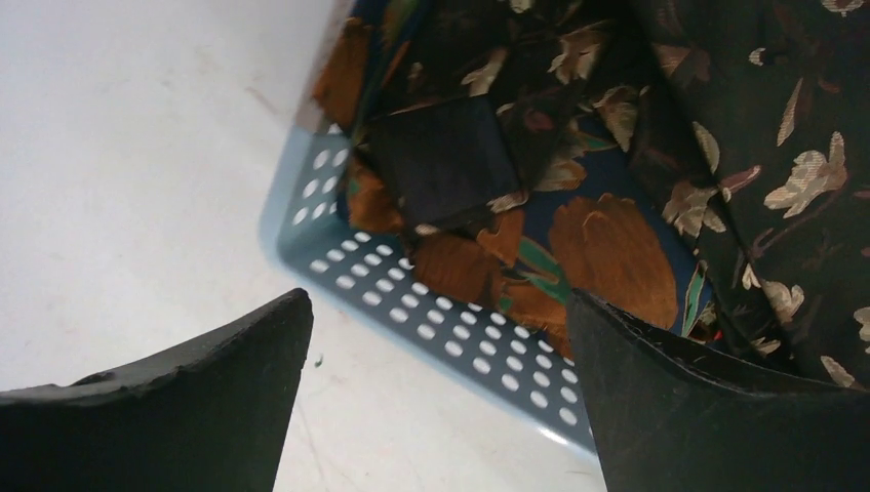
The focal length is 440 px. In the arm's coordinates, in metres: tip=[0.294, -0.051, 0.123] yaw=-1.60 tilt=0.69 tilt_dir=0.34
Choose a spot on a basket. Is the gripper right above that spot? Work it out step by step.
Basket: pixel (346, 263)
Spot straight below the gripper: (479, 249)
Offset right in the image ≈ -0.062 m
Offset up in the image ≈ -0.007 m
Image right, in the arm's axes = (cos(yaw), sin(yaw)) = (cos(-1.60), sin(-1.60)) = (-0.029, -1.000)
Image up, in the arm's axes = (-sin(yaw), cos(yaw)) = (1.000, -0.029)
Move = offset right × image right + offset up × image up = -0.062 × (-0.029, -1.000) + (-0.007) × (1.000, -0.029) = (-0.005, 0.062) m
Target = tip + move = (0.294, -0.051) + (-0.005, 0.062) = (0.289, 0.011) m
Distance to move = √((-0.005)² + 0.062²) = 0.062 m
Lined up (within 0.02 m)? 0.062 ≥ 0.02, so no
